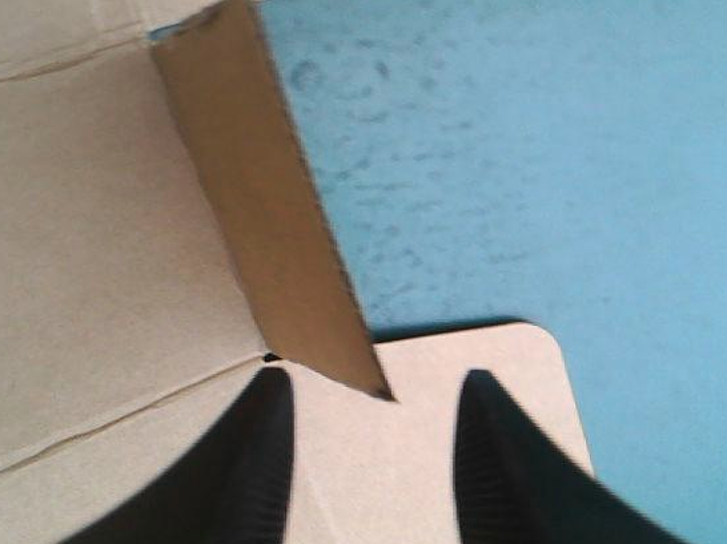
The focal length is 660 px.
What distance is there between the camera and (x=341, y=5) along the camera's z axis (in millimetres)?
192

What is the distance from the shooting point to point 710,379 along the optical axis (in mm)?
276

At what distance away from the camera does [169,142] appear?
0.186 m

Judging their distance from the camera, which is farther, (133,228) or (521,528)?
(133,228)

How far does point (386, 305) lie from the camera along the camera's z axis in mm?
223

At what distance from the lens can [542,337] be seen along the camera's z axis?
0.244 m

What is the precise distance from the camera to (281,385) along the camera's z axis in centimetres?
11.1

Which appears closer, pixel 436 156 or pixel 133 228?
pixel 133 228

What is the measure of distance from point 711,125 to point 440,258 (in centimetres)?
11.6

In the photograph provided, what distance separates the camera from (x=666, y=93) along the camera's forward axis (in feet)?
0.767

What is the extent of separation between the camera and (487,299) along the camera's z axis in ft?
0.769

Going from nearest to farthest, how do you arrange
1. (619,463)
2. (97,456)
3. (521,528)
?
(521,528)
(97,456)
(619,463)

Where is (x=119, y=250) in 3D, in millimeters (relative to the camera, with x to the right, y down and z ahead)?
(-70, -6, 189)

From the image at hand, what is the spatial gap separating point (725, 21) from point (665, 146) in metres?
0.048

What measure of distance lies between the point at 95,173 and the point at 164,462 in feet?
0.303

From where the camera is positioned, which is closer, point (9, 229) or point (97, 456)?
point (9, 229)

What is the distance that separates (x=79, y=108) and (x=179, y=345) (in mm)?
74

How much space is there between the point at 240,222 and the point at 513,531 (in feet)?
0.377

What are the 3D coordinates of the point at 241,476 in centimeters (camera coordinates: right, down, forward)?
(-1.5, 2.5, 8.4)

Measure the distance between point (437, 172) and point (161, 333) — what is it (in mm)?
100

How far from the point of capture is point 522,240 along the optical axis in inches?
9.16

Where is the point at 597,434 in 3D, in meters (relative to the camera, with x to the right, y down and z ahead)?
(0.093, 0.064, 0.265)

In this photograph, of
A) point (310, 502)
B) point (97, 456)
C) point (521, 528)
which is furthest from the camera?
point (310, 502)
